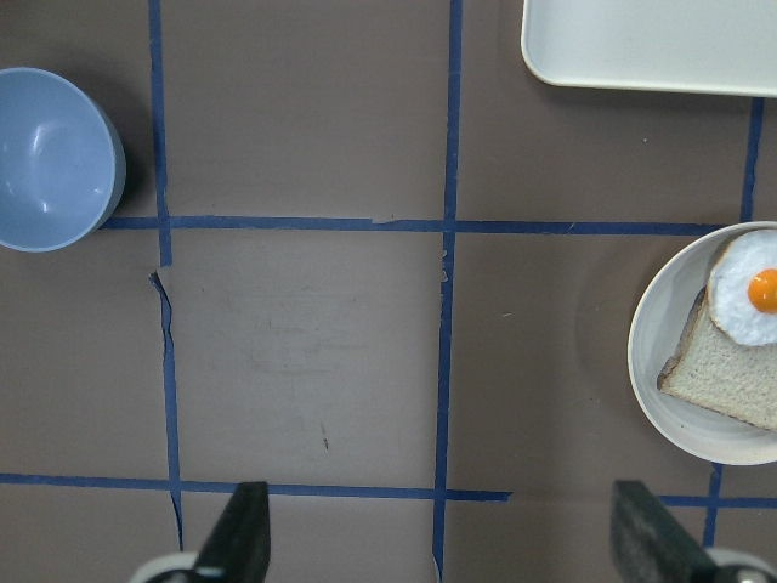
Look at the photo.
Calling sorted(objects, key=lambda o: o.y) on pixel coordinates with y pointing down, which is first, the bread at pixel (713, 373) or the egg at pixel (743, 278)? the egg
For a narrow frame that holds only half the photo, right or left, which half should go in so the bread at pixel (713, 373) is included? right
